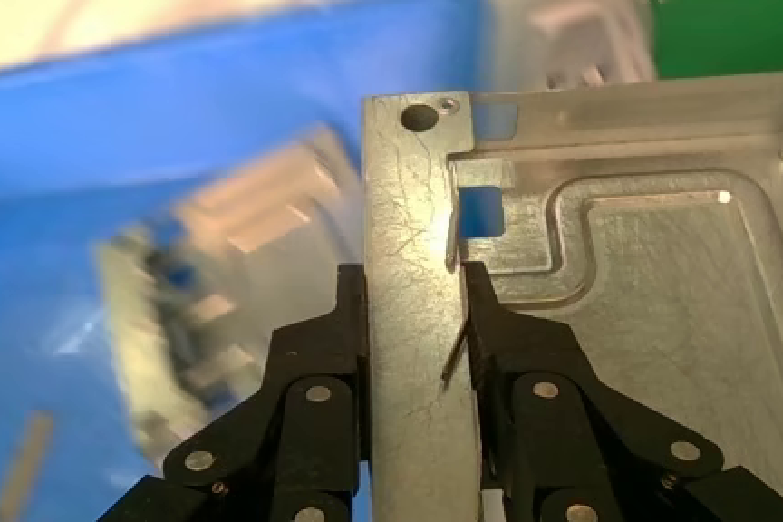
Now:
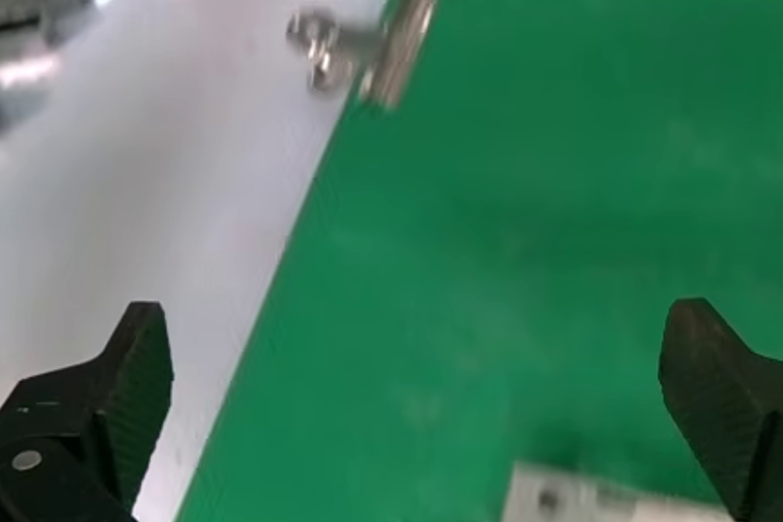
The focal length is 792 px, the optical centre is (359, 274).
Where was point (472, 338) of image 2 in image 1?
out of view
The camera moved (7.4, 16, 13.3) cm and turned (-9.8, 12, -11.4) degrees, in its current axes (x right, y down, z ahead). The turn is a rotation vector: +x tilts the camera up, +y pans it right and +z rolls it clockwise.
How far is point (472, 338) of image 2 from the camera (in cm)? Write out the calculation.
Match in image 1: out of view, so can't triangulate
Estimated depth ≈ 28.3 cm
